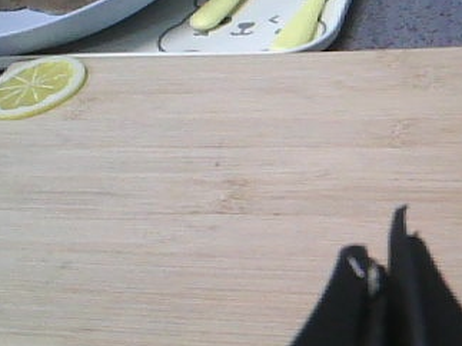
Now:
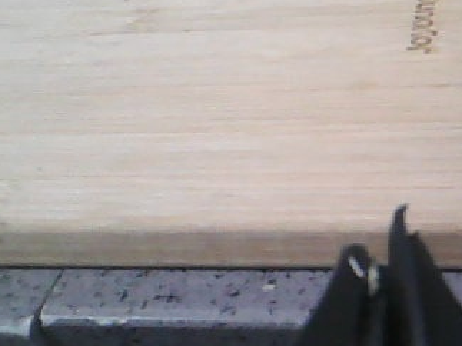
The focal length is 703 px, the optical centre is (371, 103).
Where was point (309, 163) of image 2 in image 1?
out of view
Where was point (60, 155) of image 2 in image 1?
out of view
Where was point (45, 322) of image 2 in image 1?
out of view
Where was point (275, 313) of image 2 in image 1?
out of view
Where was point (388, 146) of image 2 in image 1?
out of view
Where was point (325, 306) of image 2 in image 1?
on the gripper
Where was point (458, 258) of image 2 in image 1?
out of view
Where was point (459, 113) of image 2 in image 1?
out of view
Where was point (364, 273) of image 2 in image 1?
on the gripper
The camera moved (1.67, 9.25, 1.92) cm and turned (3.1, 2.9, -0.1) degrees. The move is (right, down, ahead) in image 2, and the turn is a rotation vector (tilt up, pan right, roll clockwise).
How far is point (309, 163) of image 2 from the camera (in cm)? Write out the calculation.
In image 1: out of view, so can't triangulate
Estimated depth: about 20.1 cm
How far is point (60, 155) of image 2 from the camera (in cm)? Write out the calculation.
In image 1: out of view, so can't triangulate
Estimated depth: about 21.8 cm
